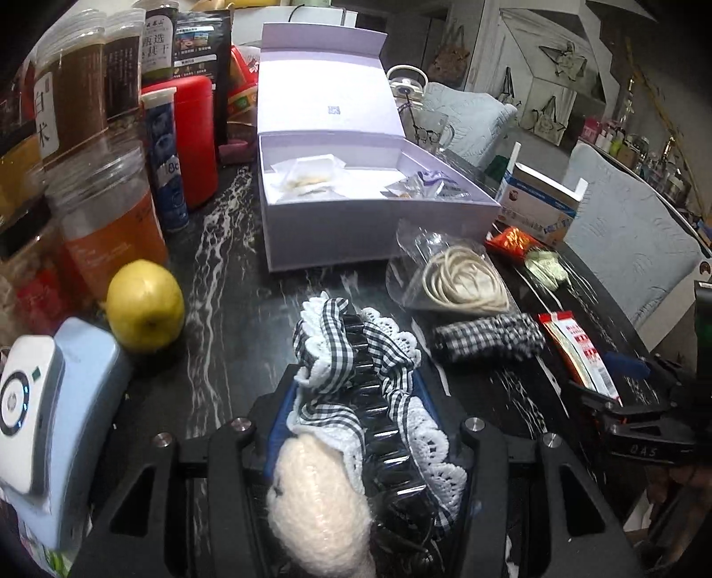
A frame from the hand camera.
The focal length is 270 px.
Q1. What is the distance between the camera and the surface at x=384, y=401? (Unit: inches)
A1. Roughly 3.9 inches.

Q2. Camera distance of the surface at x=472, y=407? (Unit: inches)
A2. Roughly 5.9 inches.

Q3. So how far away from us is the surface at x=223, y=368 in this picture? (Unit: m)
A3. Roughly 0.146 metres.

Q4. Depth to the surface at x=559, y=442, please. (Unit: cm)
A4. Roughly 5.8 centimetres.

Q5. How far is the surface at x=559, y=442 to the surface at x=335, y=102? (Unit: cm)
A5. Roughly 45.0 centimetres.

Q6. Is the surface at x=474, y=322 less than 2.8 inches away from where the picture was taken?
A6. No.

